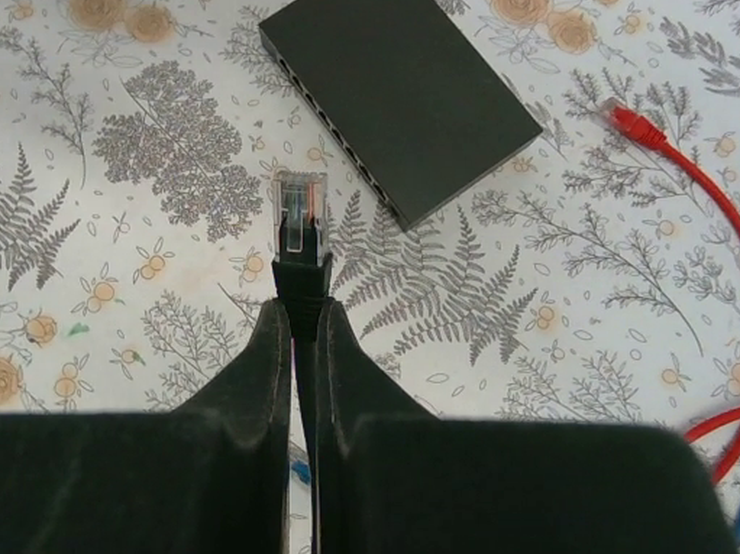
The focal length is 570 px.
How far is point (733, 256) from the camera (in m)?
0.342
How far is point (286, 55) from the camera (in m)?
0.351
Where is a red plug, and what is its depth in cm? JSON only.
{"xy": [623, 119], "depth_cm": 34.8}
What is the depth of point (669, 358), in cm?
33.2
